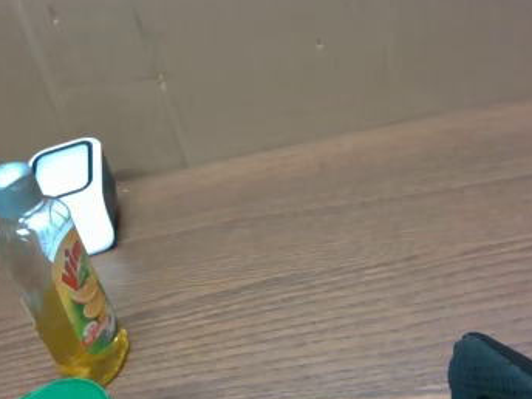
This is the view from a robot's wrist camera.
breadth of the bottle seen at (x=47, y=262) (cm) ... 5
